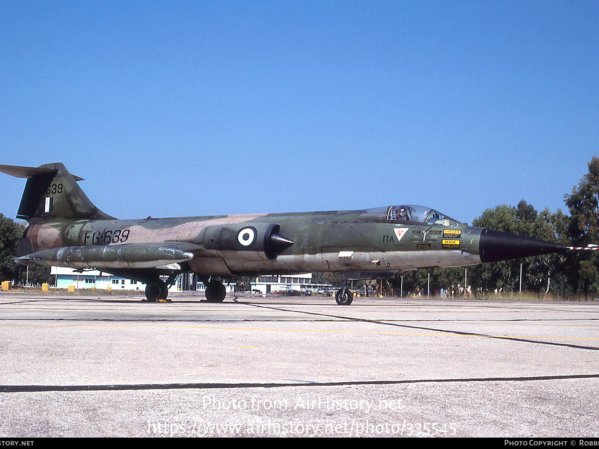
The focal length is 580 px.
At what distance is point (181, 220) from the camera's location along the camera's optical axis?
21.1 m

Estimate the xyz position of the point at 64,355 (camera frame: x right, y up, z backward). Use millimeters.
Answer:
(-1999, -1114, -4962)

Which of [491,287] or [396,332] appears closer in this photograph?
[396,332]

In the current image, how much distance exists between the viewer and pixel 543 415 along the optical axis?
306 cm

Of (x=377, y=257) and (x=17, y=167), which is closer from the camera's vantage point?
(x=377, y=257)

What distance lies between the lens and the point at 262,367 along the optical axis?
15.0 ft

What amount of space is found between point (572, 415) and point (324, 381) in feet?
5.11

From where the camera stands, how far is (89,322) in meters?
8.51

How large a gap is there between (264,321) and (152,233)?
12716 millimetres

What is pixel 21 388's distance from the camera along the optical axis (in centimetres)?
356

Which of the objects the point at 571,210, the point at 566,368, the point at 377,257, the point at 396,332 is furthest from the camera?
the point at 571,210

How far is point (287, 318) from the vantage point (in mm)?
10173

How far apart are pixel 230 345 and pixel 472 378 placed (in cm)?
269

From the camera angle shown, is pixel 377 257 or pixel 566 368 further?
pixel 377 257

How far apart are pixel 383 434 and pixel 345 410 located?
0.43m

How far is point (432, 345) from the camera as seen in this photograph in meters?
6.18

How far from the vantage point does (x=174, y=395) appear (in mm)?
3410

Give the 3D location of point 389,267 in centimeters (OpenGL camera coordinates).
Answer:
(269, -128, -1747)

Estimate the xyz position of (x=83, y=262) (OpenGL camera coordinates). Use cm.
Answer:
(-745, -132, -2014)

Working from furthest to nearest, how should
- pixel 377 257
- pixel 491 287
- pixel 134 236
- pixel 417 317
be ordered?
pixel 491 287, pixel 134 236, pixel 377 257, pixel 417 317

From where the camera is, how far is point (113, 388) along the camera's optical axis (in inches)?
141

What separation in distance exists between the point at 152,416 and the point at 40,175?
78.6 ft

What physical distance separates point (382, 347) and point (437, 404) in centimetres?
263
